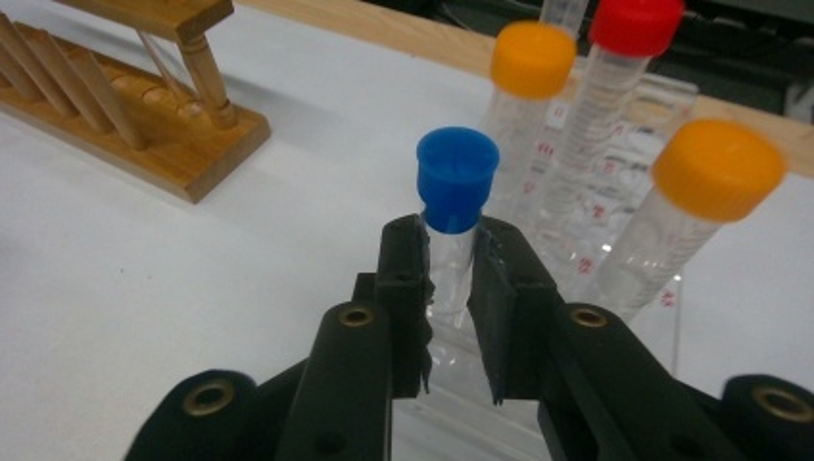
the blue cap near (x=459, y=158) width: 1.2 centimetres
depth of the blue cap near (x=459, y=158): 6.9 centimetres
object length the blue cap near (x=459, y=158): 1.9 centimetres
